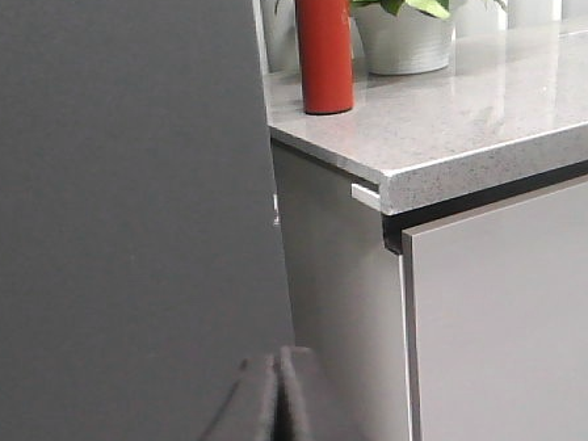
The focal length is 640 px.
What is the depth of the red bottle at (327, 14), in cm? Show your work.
Physical span ≈ 6.9 cm
Edges: (296, 17), (349, 12)
Span in pixels = √((349 - 296)² + (17 - 12)²) = 53 px
Distance from the camera = focal length · physical span / span in pixels = 640 · 6.9 / 53 = 83.3 cm
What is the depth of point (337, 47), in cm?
85.0
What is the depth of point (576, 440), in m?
0.85
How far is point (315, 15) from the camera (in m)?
0.83
